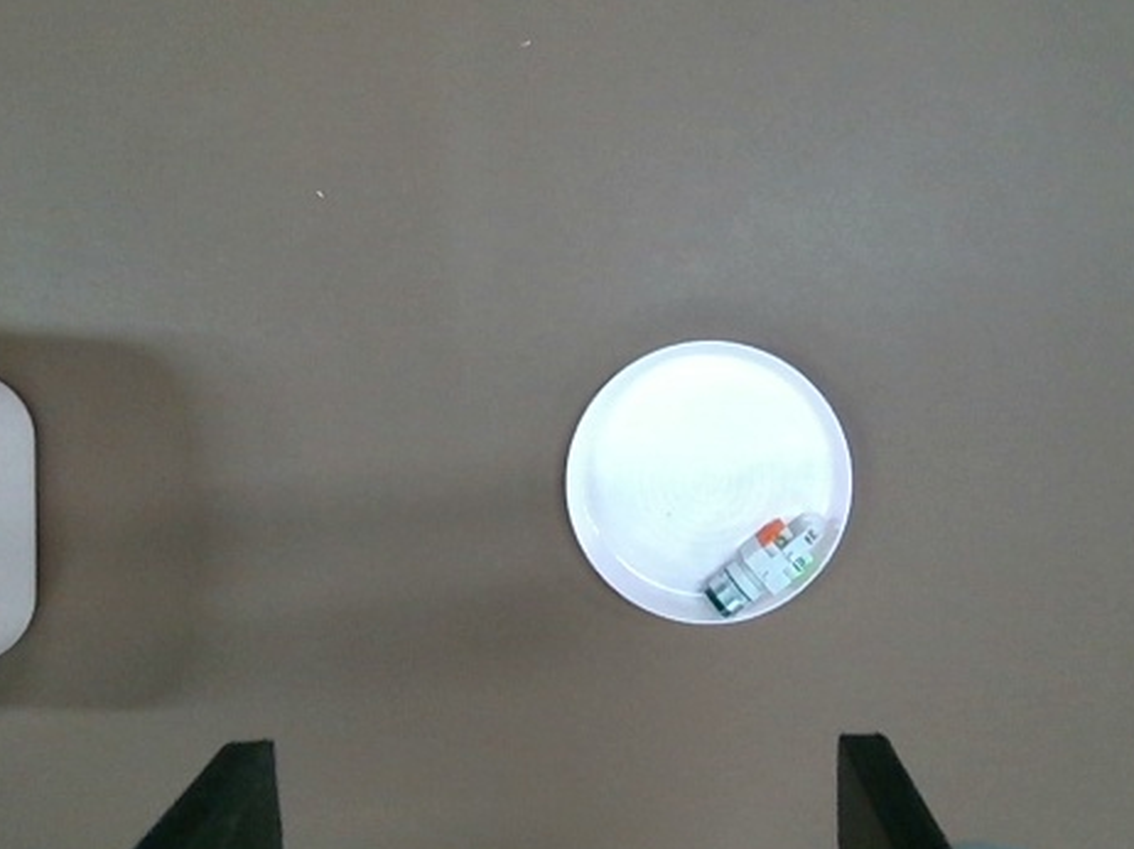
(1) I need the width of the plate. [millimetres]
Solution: 185
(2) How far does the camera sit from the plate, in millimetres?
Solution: 626
